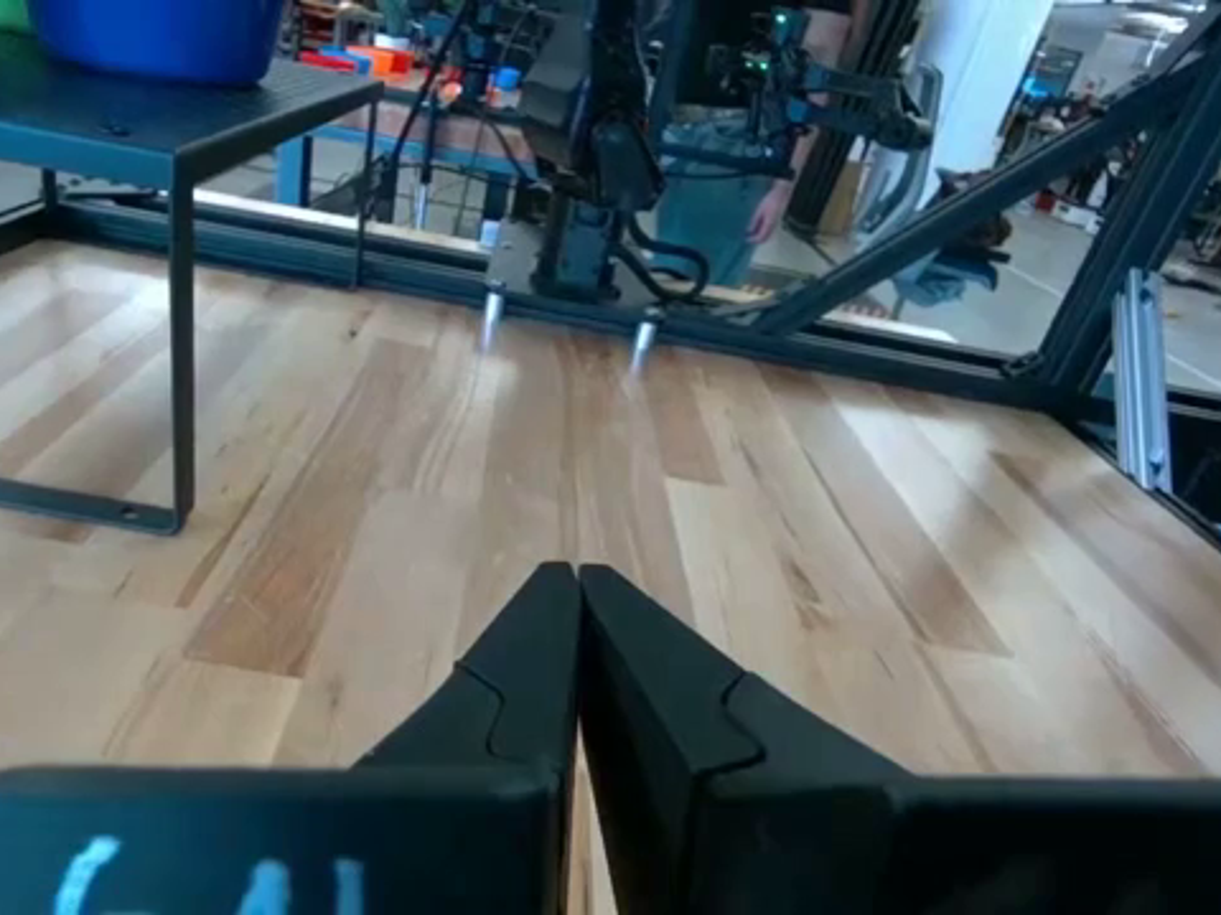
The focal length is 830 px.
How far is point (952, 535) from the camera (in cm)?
41.1
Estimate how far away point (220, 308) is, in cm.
50.3
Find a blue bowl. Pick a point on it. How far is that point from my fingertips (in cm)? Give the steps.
Where the fingertips would meet: pixel (588, 609), depth ≈ 11.0 cm
Blue bowl: pixel (220, 49), depth ≈ 35.0 cm
Ahead = object depth − fingertip depth = 35.0 − 11.0 = 24.0 cm
Right of the fingertips ≈ -13.5 cm
Down from the fingertips ≈ -19.7 cm
Total distance = √(ahead² + right² + down²) = √(24.0² + (-13.5)² + (-19.7)²) = 33.9 cm
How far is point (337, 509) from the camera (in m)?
0.335
